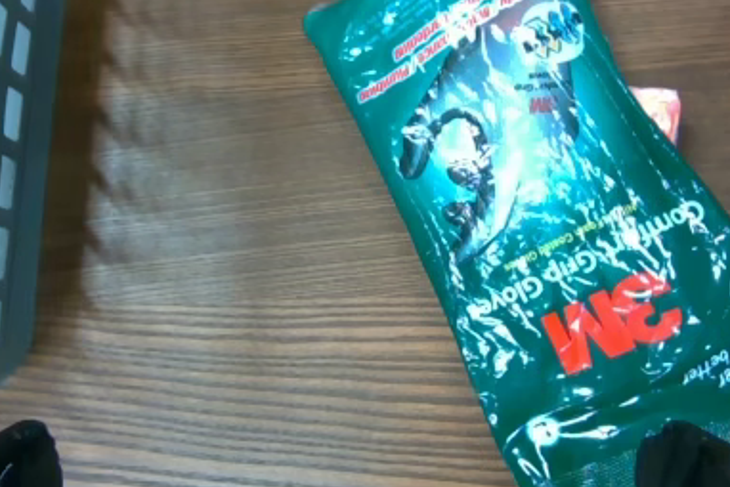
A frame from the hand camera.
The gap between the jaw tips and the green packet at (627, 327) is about 8 inches.
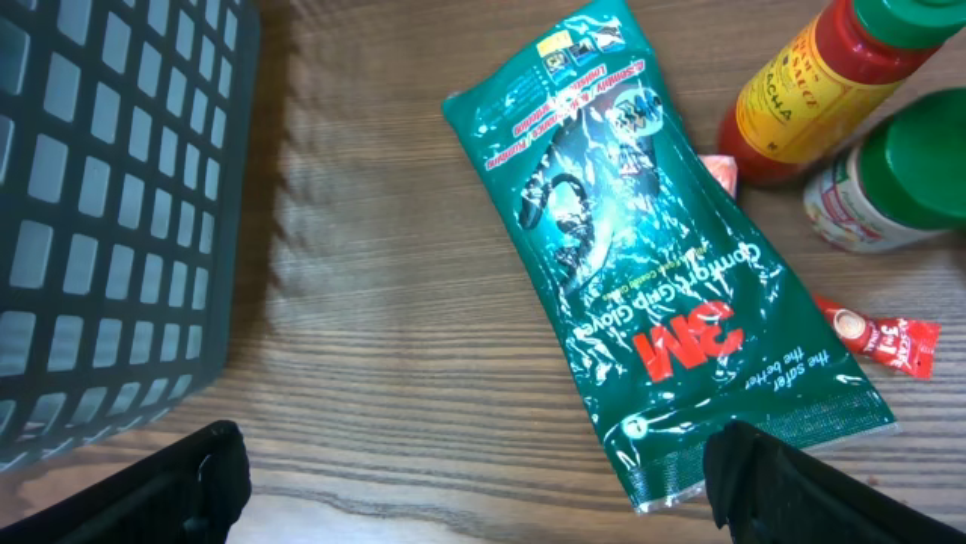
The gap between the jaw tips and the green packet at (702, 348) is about 8 inches.
